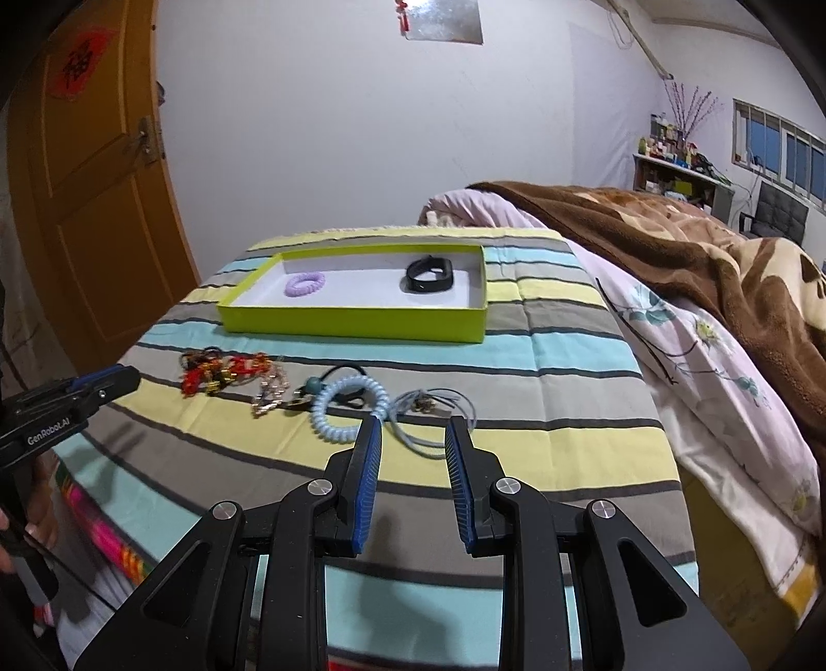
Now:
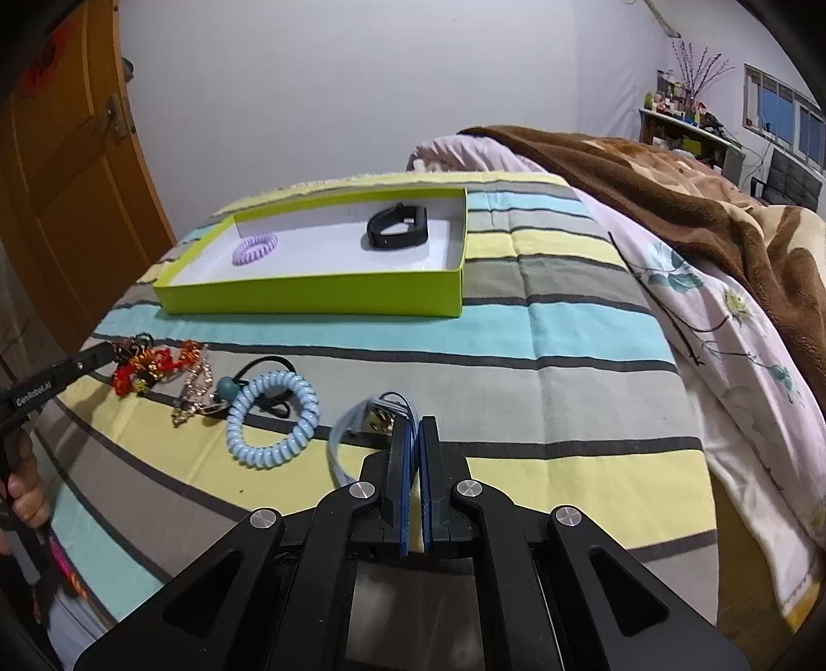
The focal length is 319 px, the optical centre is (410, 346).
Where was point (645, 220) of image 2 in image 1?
[629, 265]
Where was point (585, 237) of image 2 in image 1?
[575, 284]
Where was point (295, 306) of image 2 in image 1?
[357, 331]
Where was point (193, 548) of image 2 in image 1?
hidden
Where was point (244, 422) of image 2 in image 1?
[326, 412]
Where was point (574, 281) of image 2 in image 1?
[564, 317]
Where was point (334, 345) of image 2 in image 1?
[392, 360]
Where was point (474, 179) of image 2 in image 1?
[484, 235]
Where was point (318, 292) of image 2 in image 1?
[378, 321]
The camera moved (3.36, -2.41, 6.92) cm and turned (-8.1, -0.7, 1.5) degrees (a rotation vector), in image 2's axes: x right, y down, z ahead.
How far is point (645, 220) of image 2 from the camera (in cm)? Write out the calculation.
Same point in image 1: (629, 265)
Lens distortion: too large to triangulate
Depth by eye ~ 39.2 cm
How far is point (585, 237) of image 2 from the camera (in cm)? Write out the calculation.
Same point in image 1: (575, 284)
Lens distortion: too large to triangulate
Depth by eye ~ 24.6 cm
